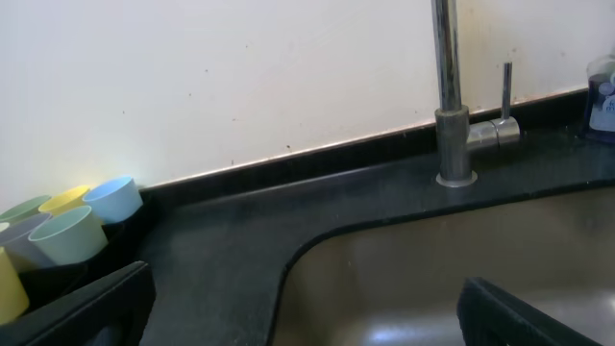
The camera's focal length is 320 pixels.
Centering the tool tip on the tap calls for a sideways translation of 15.9 cm right.
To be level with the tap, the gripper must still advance 30.1 cm.
